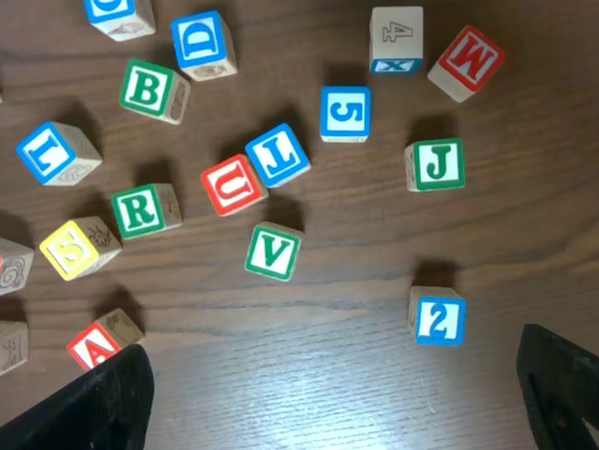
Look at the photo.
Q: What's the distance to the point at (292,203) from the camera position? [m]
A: 0.282
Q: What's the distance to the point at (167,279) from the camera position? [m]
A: 0.295
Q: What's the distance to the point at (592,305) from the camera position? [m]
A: 0.268
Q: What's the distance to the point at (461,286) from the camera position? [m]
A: 0.276
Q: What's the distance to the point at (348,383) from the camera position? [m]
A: 0.289
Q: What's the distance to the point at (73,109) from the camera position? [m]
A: 0.291
